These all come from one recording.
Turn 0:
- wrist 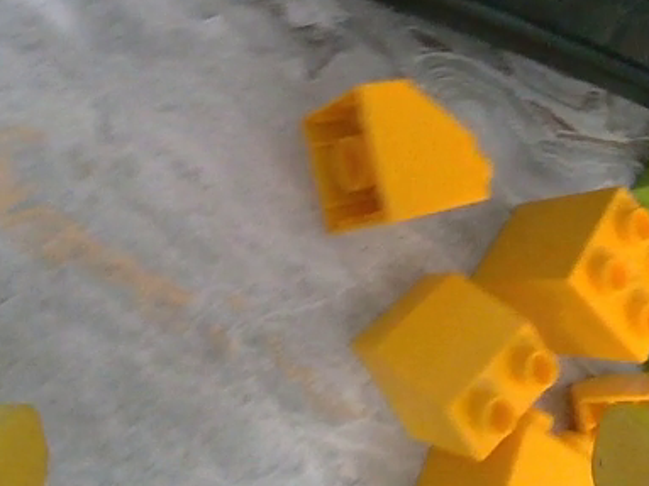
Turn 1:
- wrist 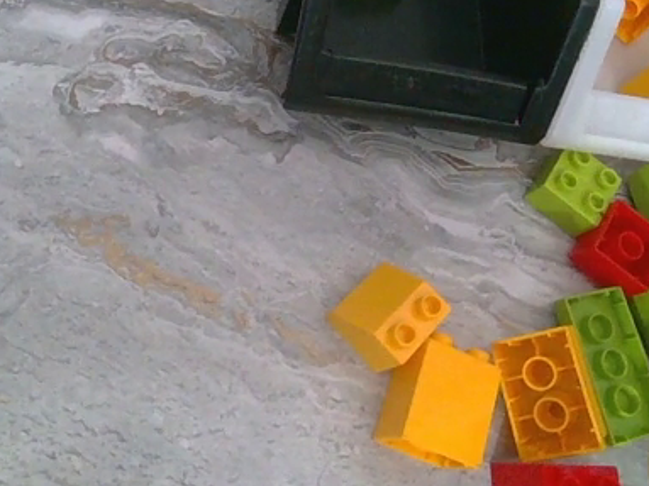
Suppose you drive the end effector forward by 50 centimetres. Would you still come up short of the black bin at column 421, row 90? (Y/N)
N

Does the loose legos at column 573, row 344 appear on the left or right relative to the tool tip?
right

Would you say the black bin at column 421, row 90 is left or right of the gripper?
right

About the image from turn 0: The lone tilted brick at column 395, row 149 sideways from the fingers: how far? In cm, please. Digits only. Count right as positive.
1.7

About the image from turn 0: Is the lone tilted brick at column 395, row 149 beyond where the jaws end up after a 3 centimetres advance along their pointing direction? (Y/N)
Y

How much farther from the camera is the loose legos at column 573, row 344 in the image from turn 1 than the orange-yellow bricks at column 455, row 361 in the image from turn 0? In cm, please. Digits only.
10.7

